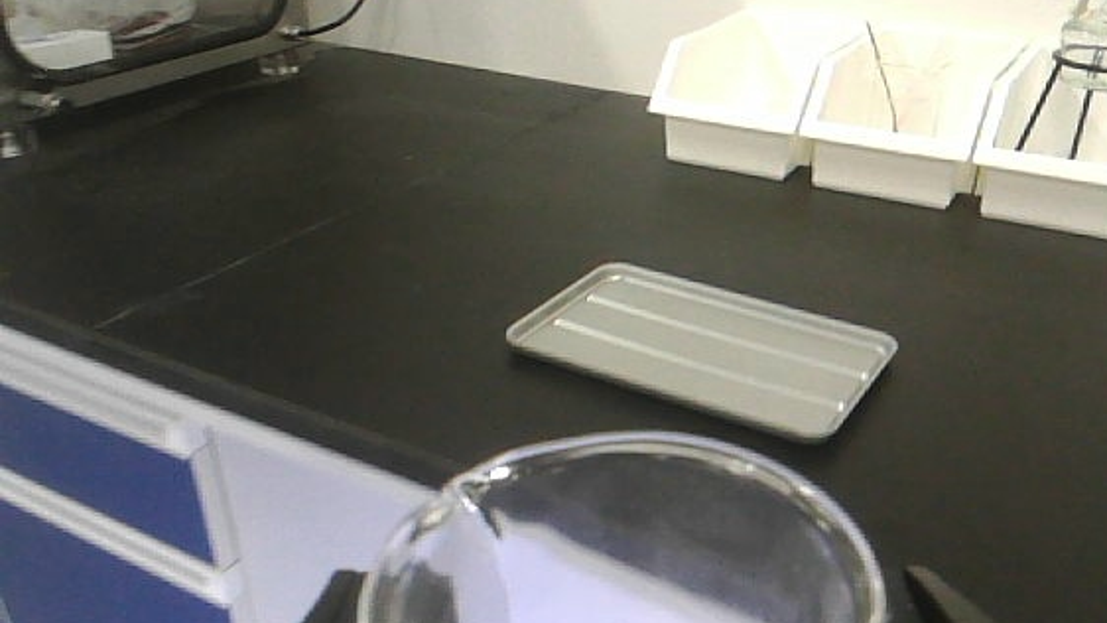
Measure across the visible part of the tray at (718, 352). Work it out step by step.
Actual size ≈ 23.7 cm
Edge pixels: (543, 304), (864, 392)
Apparent size = √((864 − 543)² + (392 − 304)²) = 333 px
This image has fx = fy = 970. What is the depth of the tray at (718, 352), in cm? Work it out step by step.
Depth = focal length × actual size ÷ apparent size = 970 × 23.7 ÷ 333 = 69.0 cm
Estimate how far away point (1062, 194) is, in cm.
84.7
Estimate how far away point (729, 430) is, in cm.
59.1
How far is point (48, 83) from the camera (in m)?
0.984
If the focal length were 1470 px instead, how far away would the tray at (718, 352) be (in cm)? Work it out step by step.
Depth = focal length × actual size ÷ apparent size = 1470 × 23.7 ÷ 333 = 104.6 cm
